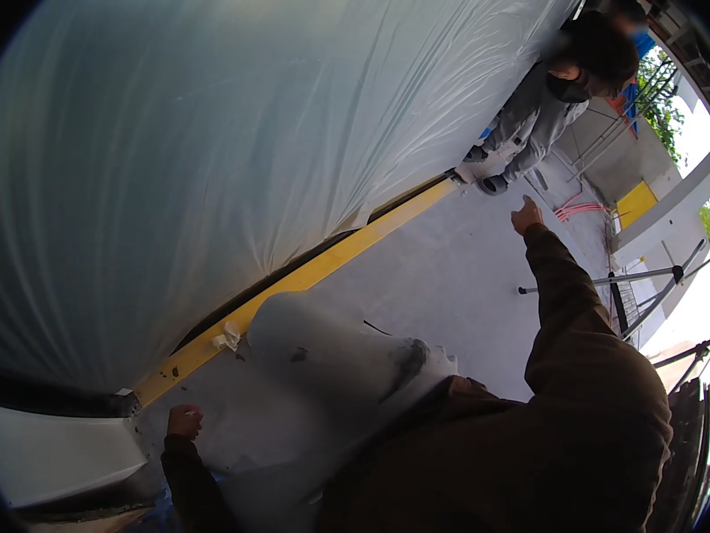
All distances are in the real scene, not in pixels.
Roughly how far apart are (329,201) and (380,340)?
1.322 ft

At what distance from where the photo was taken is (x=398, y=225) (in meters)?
1.07

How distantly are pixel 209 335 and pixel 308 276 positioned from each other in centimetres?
35.6

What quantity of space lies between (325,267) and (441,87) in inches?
25.05

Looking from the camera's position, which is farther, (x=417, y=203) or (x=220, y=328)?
(x=417, y=203)

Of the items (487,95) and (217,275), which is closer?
(217,275)

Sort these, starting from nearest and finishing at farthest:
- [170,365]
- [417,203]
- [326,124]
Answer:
[326,124]
[170,365]
[417,203]

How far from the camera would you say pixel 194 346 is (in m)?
0.63

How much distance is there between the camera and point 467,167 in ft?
4.78

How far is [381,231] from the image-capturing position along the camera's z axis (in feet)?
3.41

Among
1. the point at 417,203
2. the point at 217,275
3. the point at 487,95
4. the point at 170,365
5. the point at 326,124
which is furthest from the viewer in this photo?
the point at 417,203

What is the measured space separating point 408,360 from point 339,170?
1.337ft

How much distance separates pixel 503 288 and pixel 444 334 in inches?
17.01

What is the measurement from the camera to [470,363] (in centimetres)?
86.3

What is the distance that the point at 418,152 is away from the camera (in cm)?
79.2

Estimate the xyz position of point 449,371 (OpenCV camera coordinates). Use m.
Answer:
(0.153, 0.168, 0.397)

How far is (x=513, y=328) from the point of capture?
100.2 centimetres

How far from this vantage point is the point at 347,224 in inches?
33.02

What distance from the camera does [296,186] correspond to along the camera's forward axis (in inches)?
19.58

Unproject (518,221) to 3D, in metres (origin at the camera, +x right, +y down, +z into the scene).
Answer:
(0.349, -0.099, 0.502)

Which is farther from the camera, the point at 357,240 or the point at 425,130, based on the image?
the point at 357,240

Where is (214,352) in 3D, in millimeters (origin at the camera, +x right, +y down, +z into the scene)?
(-387, 235, 654)

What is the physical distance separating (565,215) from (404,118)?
236.9 cm
